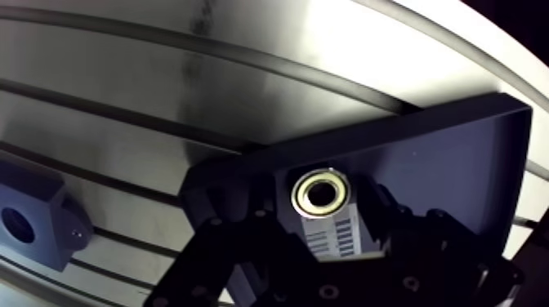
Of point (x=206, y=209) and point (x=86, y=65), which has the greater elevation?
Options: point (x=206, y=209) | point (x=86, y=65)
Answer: point (x=206, y=209)
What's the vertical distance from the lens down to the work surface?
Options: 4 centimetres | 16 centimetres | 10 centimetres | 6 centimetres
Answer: 16 centimetres
